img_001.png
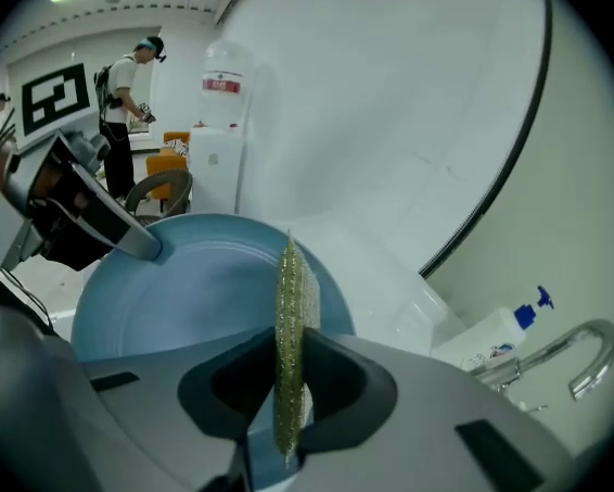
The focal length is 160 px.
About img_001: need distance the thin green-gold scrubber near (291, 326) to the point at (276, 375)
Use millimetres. 35 mm
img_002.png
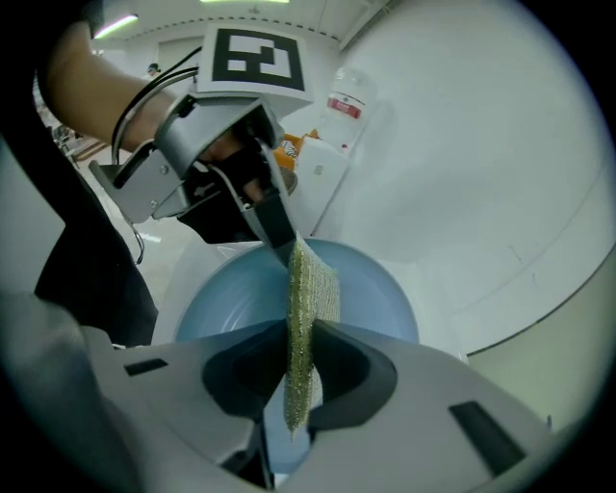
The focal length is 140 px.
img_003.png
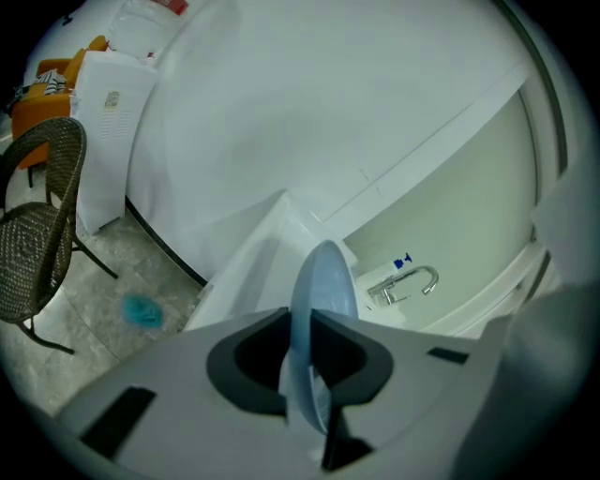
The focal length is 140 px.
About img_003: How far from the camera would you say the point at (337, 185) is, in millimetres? 398 mm
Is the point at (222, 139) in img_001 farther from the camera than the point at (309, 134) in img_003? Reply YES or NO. YES
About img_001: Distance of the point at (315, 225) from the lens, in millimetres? 376 mm
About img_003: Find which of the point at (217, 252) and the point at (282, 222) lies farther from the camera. the point at (217, 252)
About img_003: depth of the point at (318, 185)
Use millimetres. 405 mm
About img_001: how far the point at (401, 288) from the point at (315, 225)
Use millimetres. 233 mm
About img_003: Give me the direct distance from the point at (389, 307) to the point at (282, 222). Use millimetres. 593 mm
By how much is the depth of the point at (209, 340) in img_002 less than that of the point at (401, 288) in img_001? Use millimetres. 249 mm
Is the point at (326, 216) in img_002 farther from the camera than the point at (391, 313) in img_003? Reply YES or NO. YES
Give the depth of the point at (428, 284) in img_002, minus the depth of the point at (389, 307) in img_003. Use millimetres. -233 mm
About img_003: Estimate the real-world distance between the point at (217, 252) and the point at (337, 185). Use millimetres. 579 mm
